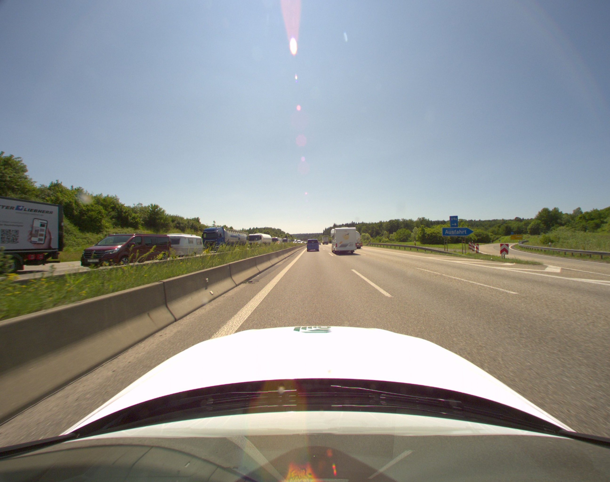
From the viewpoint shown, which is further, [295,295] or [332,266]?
[332,266]

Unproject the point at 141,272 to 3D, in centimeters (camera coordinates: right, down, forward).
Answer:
(-400, 76, 544)

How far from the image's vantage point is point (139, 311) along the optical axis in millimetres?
3749

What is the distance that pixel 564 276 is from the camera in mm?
8635

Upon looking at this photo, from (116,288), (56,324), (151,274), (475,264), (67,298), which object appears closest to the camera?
(56,324)

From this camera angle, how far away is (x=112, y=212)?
37.3 metres

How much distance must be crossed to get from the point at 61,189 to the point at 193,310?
38894 millimetres

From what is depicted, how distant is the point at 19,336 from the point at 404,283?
325 inches

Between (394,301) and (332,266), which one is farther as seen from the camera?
(332,266)

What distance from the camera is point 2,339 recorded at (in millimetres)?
2128

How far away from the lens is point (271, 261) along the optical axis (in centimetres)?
1523

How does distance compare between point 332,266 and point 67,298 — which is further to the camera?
point 332,266

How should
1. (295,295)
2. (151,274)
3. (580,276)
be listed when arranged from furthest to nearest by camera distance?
(580,276) > (295,295) > (151,274)

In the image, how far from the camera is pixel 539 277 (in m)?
8.49

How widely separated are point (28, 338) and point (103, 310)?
83 centimetres

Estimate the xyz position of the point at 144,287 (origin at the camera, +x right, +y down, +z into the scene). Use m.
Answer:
(-2.85, 0.82, 3.95)

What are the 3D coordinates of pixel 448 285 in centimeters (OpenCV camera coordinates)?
(455, 146, 744)

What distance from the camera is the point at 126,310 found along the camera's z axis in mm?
3446

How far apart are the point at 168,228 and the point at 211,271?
50.7 meters

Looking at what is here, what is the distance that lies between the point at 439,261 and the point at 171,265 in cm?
1536

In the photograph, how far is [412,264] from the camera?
535 inches

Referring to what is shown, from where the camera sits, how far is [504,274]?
9.29 meters

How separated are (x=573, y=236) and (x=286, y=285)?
5580cm
